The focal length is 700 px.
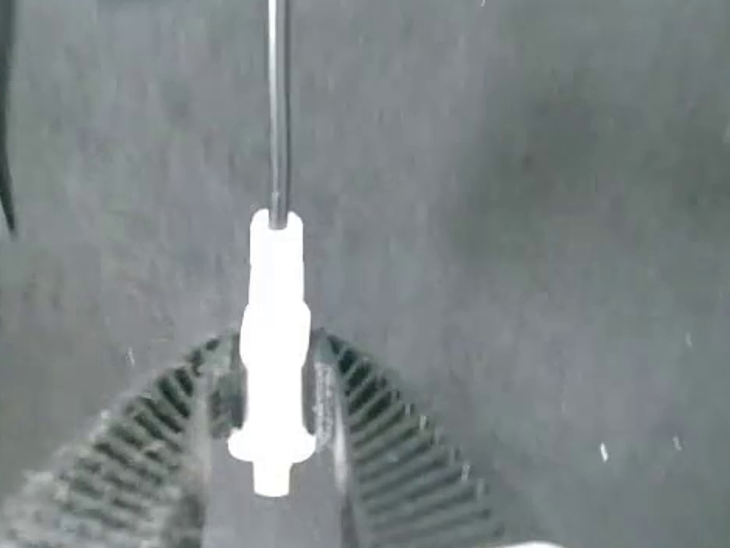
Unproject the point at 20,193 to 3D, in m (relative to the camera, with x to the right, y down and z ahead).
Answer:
(-0.096, -0.023, 0.192)

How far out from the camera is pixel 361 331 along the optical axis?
0.203 m

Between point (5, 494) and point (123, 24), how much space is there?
0.486 feet

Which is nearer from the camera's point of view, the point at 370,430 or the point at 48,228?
the point at 370,430

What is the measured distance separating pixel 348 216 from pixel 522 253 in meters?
0.048

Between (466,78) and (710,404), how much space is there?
11.4cm

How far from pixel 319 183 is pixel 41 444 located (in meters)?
0.118

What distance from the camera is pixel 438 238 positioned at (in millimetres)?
195

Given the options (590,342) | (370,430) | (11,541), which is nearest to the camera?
(11,541)

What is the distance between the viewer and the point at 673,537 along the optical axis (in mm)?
217

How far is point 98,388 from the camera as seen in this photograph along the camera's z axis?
208 mm

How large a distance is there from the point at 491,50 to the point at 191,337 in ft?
0.374

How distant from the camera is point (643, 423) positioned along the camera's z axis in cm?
20.8

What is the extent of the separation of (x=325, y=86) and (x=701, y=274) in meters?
0.112

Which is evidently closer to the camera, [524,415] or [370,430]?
[370,430]

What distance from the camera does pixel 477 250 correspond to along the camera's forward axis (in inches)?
7.71

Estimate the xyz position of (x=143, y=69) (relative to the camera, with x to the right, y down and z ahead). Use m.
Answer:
(-0.059, -0.055, 0.183)

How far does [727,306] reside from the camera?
0.199 meters

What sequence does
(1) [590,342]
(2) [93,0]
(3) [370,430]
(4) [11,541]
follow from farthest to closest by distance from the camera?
(1) [590,342]
(2) [93,0]
(3) [370,430]
(4) [11,541]

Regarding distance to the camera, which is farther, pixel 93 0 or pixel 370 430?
pixel 93 0

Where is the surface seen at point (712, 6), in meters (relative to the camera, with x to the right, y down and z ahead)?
(0.085, -0.066, 0.180)

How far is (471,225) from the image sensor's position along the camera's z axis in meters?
0.194

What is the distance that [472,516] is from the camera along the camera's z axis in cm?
8.8
